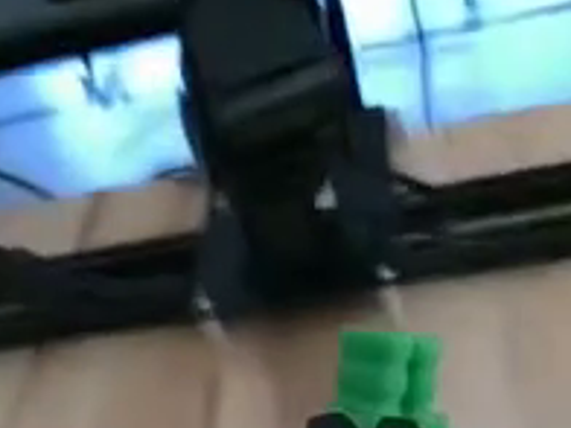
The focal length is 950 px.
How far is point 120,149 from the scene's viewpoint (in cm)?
267.1

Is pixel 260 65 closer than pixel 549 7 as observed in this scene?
Yes

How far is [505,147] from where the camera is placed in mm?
643

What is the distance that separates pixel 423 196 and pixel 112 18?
444 millimetres

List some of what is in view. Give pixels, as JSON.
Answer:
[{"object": "small green trinket", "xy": [386, 379]}]

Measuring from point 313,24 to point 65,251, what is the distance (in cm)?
28.1

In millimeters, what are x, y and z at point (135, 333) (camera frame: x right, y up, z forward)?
(-92, -74, 577)

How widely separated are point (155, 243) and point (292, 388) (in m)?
0.17

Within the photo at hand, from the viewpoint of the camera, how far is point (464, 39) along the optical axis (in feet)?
9.22

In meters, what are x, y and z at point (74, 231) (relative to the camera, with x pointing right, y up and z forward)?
(-0.155, -0.014, 0.697)

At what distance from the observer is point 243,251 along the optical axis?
0.56 meters

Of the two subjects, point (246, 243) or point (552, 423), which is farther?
point (246, 243)

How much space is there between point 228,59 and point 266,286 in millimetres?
140

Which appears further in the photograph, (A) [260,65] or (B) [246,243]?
(B) [246,243]

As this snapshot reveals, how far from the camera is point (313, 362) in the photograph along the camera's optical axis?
0.52 metres

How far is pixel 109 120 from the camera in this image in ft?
9.36

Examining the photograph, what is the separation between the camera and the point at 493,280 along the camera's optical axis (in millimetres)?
539

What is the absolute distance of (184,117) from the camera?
1.671ft
